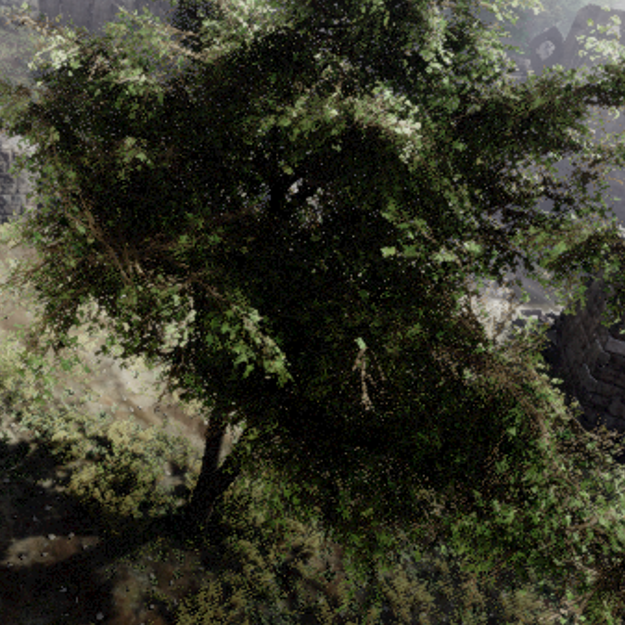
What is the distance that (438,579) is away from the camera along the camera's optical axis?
12042 mm

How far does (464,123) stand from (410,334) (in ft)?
8.85

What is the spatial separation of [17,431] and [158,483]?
2.83 meters

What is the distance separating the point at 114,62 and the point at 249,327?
358cm

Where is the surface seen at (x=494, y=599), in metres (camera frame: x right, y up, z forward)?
(3.06, -4.99, 12.00)

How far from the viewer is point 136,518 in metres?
10.6

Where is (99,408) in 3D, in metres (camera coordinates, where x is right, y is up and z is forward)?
(-4.53, -1.97, 12.21)

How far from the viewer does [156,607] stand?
9.49m

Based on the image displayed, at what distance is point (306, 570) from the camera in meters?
11.2

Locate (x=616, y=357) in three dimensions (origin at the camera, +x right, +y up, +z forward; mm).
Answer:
(7611, -959, 16996)

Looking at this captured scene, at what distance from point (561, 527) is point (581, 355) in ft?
46.6

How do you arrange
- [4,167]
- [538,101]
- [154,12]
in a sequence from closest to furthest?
[538,101] < [4,167] < [154,12]

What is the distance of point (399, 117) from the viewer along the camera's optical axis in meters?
6.15

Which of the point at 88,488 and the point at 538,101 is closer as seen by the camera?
the point at 538,101

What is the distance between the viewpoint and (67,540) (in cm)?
962

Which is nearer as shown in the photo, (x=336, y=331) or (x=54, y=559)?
(x=336, y=331)

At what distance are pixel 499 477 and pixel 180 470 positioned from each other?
298 inches

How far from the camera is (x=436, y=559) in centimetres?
1225

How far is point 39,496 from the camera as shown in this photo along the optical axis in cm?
1003

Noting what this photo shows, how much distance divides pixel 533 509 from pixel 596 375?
1287cm

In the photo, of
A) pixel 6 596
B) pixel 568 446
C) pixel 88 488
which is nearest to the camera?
pixel 568 446

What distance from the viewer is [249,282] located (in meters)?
5.70

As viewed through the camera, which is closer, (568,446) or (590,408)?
(568,446)
